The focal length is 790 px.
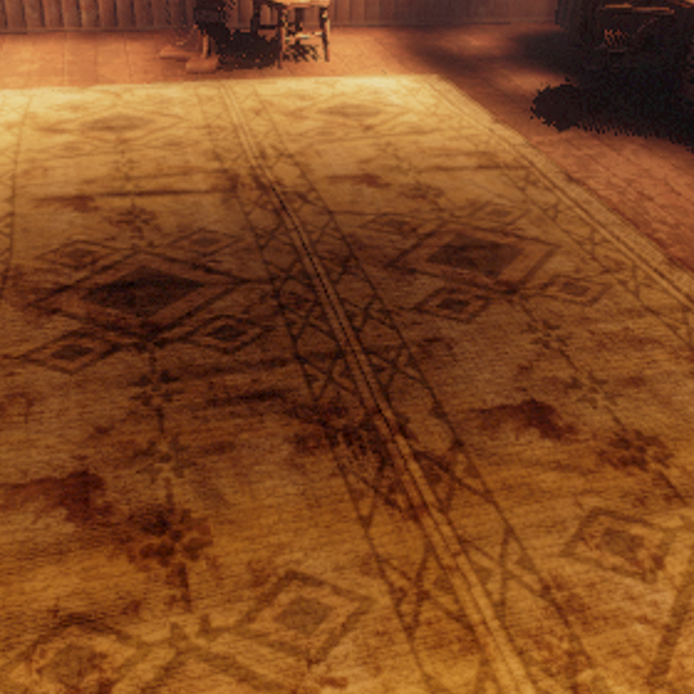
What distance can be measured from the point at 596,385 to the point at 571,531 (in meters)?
0.74

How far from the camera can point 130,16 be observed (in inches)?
267

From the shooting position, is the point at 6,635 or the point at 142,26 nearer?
the point at 6,635

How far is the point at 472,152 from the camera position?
477 cm

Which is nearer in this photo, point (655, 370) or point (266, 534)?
point (266, 534)

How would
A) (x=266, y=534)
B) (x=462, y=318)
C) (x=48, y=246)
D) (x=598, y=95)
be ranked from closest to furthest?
(x=266, y=534), (x=462, y=318), (x=48, y=246), (x=598, y=95)

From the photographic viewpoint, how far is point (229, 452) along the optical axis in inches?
103

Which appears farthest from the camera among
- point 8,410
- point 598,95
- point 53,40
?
point 53,40

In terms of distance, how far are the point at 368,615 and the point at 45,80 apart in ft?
16.1

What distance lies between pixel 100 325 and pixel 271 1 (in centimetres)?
381

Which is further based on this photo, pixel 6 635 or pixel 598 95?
pixel 598 95

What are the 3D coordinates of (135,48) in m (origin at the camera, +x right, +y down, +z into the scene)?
(-1.79, -2.55, 6.42)

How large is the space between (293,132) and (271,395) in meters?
2.55

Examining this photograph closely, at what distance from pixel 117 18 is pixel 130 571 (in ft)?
19.4

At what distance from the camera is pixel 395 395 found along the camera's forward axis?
2888 mm

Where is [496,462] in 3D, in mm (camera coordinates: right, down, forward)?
(487, 355, 2654)

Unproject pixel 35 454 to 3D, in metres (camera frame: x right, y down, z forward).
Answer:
(-0.98, 0.32, 2.55)

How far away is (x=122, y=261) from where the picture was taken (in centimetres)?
352

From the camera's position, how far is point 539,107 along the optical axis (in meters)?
5.70

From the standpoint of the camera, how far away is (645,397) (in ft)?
9.71

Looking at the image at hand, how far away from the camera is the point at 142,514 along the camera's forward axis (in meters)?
2.39

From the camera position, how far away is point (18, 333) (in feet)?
10.0

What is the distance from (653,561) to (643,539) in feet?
0.26
